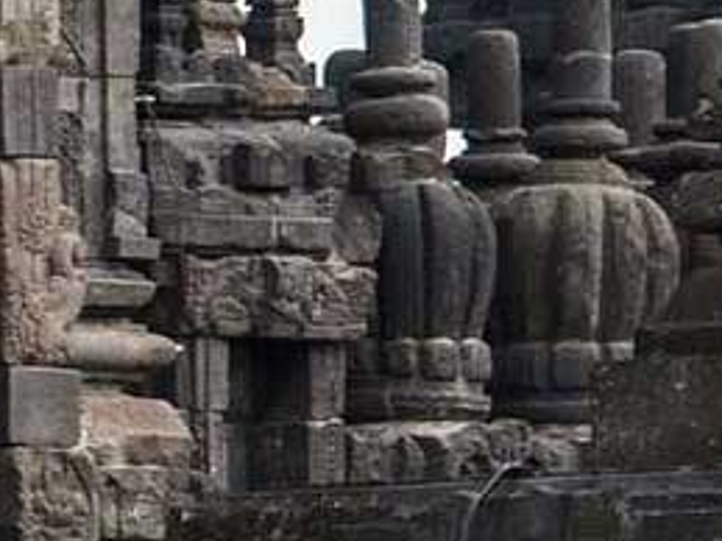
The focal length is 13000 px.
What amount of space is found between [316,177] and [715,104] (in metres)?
18.2

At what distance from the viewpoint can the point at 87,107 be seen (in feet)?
168

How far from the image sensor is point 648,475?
3354cm

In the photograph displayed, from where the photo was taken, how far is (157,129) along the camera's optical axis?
52.3 meters

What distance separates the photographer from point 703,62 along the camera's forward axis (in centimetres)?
5748

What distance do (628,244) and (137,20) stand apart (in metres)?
3.73

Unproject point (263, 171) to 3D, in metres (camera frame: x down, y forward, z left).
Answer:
(-0.40, 52.69, 0.40)

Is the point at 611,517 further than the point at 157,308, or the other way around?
the point at 157,308

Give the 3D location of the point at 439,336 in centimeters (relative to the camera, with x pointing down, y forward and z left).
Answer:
(27, 5410, -32)

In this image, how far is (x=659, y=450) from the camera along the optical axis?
112 feet

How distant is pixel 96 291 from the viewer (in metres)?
51.2

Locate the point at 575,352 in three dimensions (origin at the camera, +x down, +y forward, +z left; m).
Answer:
(0.35, 54.95, -0.91)

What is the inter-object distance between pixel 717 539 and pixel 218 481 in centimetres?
1889

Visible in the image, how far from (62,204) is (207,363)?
2.11 meters

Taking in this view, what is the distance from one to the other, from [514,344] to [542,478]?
70.2 feet

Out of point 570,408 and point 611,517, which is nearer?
point 611,517

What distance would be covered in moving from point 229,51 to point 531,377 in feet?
8.29

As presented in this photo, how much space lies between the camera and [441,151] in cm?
5481

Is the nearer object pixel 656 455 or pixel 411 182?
pixel 656 455

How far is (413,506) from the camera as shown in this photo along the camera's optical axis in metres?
33.8

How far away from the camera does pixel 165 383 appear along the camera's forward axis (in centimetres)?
5219
